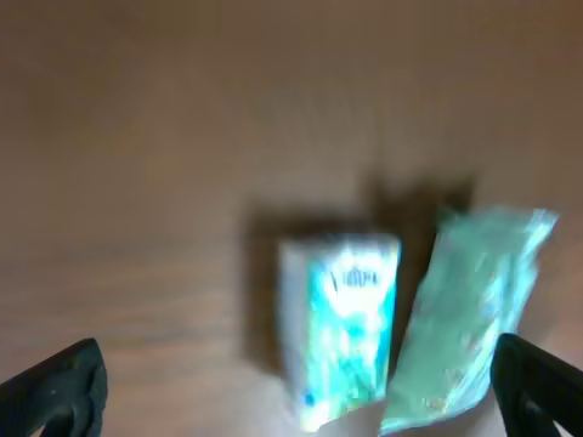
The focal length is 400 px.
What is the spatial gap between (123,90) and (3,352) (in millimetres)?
100

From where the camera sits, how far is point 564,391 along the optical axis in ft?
0.22

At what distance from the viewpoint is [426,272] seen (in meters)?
0.21

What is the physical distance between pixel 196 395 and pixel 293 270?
0.07 metres

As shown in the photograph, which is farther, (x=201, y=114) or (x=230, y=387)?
(x=230, y=387)

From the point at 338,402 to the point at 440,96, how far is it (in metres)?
0.16

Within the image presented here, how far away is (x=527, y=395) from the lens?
0.08 m

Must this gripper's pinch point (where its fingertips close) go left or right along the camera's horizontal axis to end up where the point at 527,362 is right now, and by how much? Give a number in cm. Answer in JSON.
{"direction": "right", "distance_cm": 4.7}

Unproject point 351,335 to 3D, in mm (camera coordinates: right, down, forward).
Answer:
(25, 49, 165)

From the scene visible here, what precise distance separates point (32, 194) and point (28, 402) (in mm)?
84

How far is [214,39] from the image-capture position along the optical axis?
149mm

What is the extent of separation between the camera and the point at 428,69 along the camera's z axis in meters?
0.20

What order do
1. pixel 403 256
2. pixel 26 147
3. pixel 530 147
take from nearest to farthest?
pixel 26 147
pixel 403 256
pixel 530 147

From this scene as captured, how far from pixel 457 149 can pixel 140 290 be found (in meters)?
0.17

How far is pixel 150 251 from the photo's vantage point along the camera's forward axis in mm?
153

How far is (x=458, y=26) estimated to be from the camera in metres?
0.20

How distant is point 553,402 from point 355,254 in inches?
3.89

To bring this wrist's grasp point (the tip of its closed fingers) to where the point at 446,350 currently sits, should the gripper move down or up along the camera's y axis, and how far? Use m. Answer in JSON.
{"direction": "down", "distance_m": 0.033}

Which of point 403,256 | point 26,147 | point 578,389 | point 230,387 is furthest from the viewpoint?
point 403,256

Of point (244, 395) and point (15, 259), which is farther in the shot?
point (244, 395)

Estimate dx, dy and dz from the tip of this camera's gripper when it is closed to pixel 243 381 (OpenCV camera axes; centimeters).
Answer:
(-2.4, 4.1, 8.6)

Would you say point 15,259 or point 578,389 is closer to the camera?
point 578,389

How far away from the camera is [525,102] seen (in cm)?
23.3

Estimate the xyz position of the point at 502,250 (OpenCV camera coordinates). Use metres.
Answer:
(0.100, 0.015, 0.183)

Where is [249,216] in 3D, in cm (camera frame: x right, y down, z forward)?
(-1.8, -0.1, 16.8)

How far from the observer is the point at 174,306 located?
0.528ft

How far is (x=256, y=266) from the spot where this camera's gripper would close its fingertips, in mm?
82
